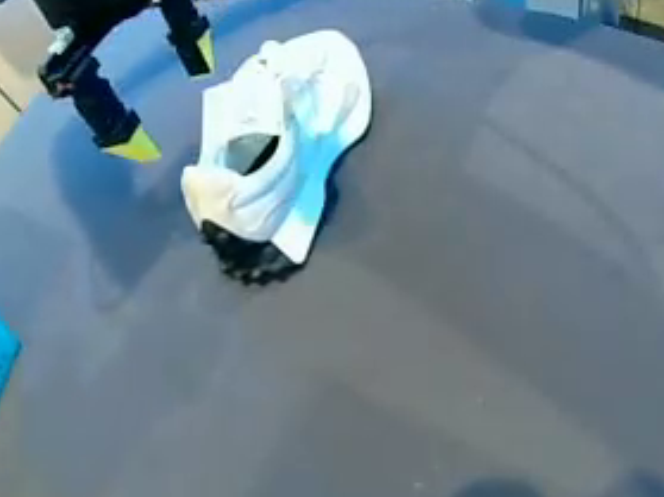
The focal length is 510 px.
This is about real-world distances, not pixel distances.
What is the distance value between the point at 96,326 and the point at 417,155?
0.373m

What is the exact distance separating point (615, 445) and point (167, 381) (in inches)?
14.52

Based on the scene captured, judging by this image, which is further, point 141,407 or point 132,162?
point 132,162

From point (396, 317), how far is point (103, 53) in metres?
0.962

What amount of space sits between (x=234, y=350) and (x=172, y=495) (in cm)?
13.2

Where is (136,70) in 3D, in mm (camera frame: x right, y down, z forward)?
(-362, -332, 824)

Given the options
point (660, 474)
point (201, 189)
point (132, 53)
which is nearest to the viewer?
point (660, 474)

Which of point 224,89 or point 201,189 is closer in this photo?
point 201,189

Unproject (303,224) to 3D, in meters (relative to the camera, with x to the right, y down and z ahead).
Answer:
(-0.025, -0.021, 0.438)

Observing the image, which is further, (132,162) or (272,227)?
(132,162)

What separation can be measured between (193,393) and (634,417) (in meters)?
0.347

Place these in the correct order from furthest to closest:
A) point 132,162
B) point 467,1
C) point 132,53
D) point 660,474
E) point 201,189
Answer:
1. point 132,53
2. point 132,162
3. point 467,1
4. point 201,189
5. point 660,474

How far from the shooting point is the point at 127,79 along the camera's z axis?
818 millimetres

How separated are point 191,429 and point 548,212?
34.3cm

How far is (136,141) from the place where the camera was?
1.033ft

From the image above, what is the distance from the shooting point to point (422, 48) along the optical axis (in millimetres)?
557

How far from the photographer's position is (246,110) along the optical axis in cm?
43.4

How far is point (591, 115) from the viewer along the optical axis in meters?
0.426

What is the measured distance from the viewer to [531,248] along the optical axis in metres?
0.369

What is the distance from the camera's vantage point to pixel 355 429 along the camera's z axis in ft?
1.118

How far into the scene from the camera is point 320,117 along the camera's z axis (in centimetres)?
45.7

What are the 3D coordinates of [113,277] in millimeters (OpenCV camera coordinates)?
(-249, 19, 533)

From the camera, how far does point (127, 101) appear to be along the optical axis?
763mm
